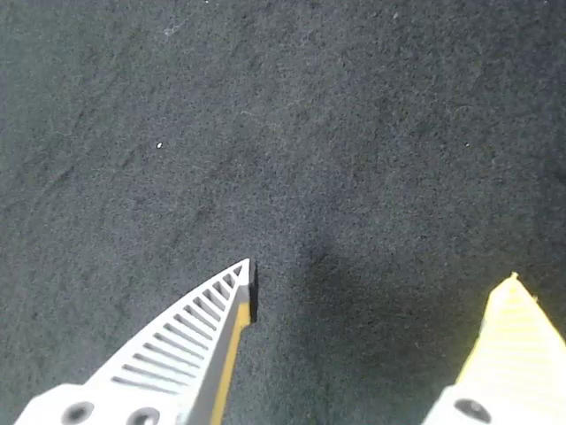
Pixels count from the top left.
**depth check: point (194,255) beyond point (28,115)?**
No

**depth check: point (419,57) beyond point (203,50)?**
No

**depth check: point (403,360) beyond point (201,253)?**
No

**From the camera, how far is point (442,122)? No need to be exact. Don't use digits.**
Five inches

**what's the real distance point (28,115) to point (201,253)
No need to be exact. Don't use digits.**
Four inches

